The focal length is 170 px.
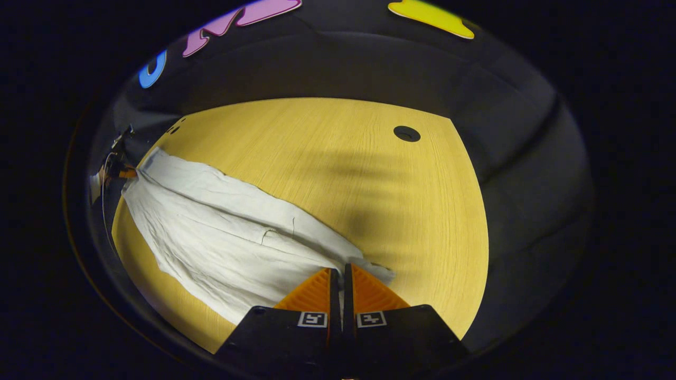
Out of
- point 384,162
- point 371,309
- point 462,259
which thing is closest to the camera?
point 371,309

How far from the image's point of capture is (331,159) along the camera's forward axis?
0.253 m

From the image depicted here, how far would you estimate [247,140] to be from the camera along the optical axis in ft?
0.981

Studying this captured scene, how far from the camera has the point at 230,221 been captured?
17.5cm

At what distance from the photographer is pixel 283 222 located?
0.186 m

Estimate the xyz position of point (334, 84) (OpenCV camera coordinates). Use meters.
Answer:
(-0.010, -0.301, 0.331)

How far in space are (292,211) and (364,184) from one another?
101 mm

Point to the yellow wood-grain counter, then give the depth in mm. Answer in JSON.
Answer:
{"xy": [338, 159], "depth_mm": 254}

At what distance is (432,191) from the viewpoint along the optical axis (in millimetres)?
216

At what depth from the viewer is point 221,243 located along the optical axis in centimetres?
15.8

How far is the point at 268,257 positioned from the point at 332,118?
1.030 ft

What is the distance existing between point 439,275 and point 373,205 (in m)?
0.128

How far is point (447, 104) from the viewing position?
1.023ft

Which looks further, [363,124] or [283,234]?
[363,124]

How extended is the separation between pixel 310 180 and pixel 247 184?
9.6 cm

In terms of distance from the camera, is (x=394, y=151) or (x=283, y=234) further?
(x=394, y=151)

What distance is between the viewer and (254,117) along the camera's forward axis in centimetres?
35.1

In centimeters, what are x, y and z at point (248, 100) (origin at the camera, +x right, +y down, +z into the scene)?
(-27.6, -32.6, 39.0)
